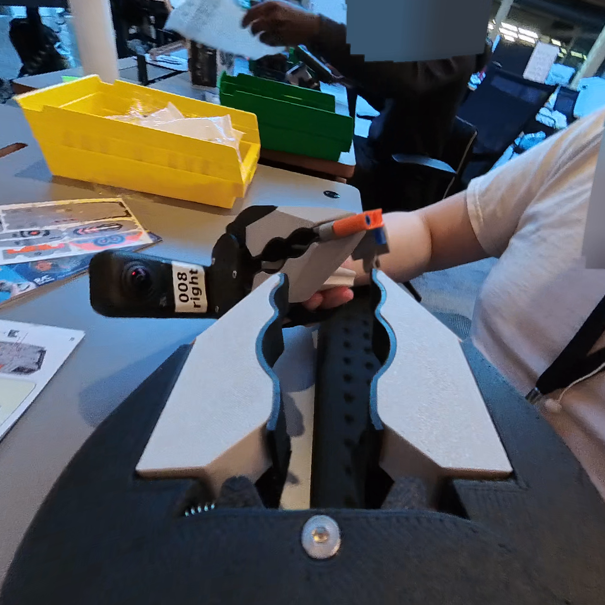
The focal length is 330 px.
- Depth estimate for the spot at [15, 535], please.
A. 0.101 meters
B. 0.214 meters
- B
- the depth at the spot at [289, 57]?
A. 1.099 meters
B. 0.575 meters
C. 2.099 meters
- A
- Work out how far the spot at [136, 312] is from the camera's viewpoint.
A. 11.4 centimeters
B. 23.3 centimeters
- B
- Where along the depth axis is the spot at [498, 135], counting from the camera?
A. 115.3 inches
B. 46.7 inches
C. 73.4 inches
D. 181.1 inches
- B
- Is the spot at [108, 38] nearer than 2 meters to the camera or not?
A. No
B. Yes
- B
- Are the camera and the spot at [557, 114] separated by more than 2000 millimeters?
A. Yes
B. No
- A
